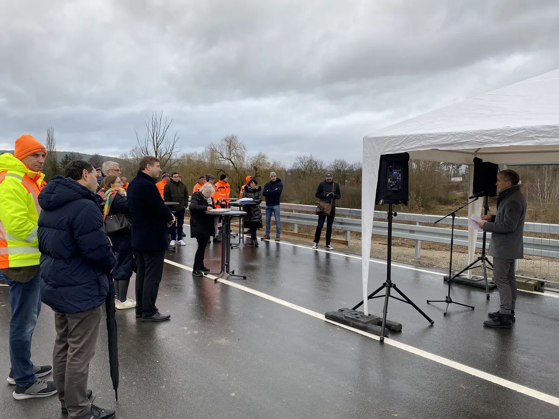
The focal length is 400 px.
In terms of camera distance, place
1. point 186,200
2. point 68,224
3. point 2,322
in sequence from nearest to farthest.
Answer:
point 68,224 < point 2,322 < point 186,200

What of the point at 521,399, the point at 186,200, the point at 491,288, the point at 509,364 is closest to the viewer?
the point at 521,399

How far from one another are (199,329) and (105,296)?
83.9 inches

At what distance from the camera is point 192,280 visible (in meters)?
7.40

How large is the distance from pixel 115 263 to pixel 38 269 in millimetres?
845

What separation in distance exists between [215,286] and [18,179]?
13.4 ft

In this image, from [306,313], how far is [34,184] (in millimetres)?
3716

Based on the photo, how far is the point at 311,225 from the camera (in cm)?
1285

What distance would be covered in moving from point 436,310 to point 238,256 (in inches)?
205

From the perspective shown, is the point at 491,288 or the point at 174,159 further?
the point at 174,159

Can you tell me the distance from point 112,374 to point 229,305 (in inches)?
110

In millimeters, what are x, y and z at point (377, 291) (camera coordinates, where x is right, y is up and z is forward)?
(1334, -1114, 5395)

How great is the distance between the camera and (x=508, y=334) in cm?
497

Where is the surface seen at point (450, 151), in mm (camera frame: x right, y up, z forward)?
(3037, 1025, 7051)

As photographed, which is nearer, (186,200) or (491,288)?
(491,288)

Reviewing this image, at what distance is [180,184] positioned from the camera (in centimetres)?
1130

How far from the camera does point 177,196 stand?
1119 cm

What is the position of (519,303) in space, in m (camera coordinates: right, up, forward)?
(3.77, -1.47, 6.23)

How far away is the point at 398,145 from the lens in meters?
4.89

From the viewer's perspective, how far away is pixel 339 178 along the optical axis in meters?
33.4

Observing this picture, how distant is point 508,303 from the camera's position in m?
5.25

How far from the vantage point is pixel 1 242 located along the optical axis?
3.42m

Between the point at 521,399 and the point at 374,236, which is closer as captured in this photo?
the point at 521,399
